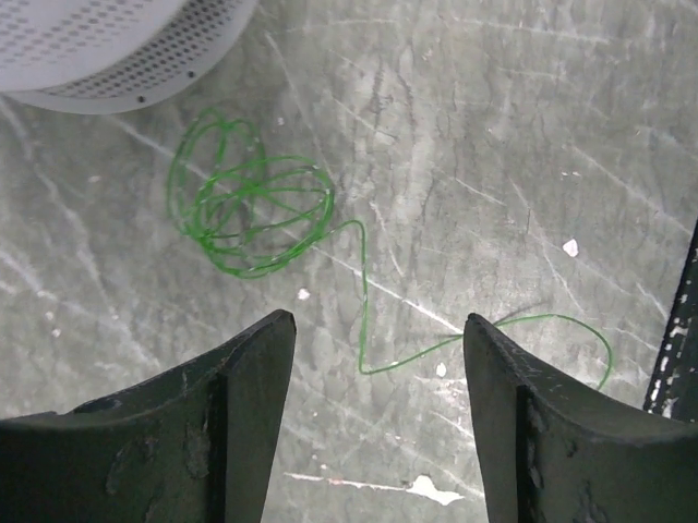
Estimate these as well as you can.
Tell me: which way should the gripper move sideways to line up with the white perforated plastic spool seen at <184, 51>, left or right? Format: JSON
=> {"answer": "left"}
To sit in the horizontal centre of the image, should the white perforated disc seen at <14, 44> move right or left? Format: JSON
=> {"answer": "right"}
Can you tell me whether moving the gripper 40 cm forward would bring its fingertips beyond the white perforated plastic spool seen at <184, 51>? Format: JSON
=> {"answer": true}
